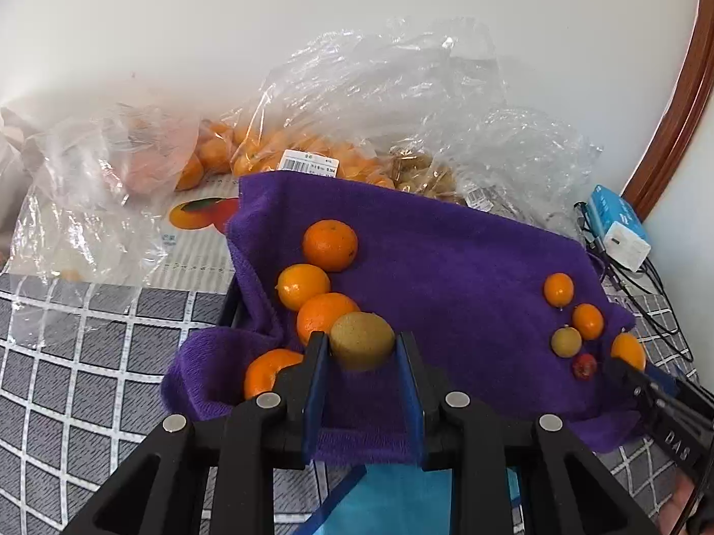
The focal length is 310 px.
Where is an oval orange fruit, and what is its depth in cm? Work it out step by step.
Pixel: (322, 311)
Edges: (297, 331), (346, 296)
Size in pixels = sqrt((346 - 297)^2 + (331 - 296)^2) = 60 px
Real size ≈ 3.4 cm
Depth = focal length * real size / size in pixels = 310 * 3.4 / 60 = 17.6 cm
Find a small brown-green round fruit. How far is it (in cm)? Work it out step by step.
Pixel: (361, 338)
Edges: (329, 341), (394, 341)
Size in pixels = 394 - 329 = 65 px
Real size ≈ 2.5 cm
Depth = focal length * real size / size in pixels = 310 * 2.5 / 65 = 11.9 cm
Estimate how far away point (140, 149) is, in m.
0.21
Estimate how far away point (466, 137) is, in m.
0.32
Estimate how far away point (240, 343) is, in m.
0.16
